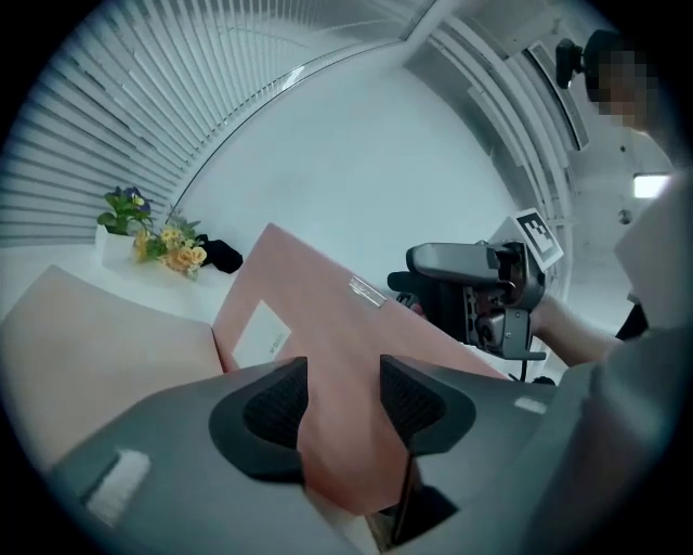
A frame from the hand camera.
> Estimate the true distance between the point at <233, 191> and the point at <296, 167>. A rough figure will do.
about 0.30 meters
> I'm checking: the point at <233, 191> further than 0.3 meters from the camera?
yes
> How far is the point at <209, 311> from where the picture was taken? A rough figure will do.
about 0.30 meters
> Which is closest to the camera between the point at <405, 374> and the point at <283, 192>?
the point at <405, 374>
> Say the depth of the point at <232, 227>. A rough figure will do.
about 0.62 meters
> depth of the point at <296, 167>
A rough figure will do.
about 0.65 meters
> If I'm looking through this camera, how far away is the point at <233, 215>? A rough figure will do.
about 0.61 meters
